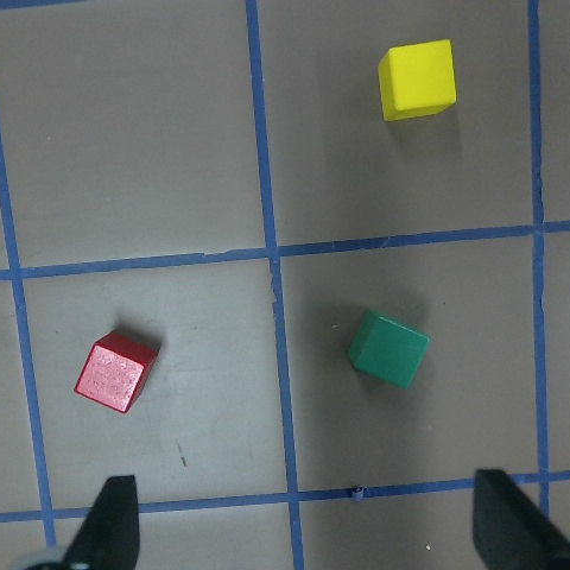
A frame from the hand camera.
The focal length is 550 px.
Query: Find the true width of the red block at pixel [119, 362].
Result: about 53 mm
Query: camera to the red block at pixel [119, 362] distance pls
Result: about 466 mm
